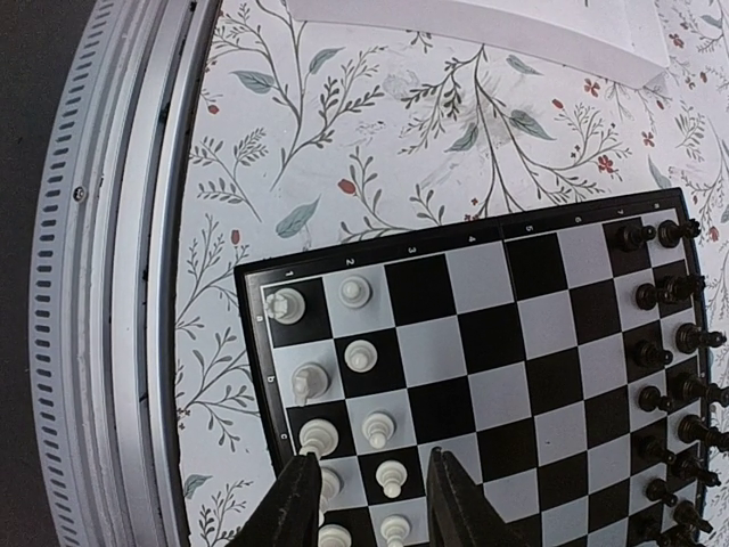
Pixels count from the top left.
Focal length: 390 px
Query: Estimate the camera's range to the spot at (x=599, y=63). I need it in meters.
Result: Approximately 0.205 m.
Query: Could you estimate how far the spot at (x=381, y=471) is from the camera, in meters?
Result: About 0.180 m.
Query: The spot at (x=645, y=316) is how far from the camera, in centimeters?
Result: Approximately 18.7 cm.
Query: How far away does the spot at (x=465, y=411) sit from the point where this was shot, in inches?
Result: The depth is 7.3 in.
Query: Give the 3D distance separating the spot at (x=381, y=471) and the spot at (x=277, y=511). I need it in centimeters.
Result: Looks like 12.8 cm.
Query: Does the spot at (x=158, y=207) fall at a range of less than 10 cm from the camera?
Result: No.
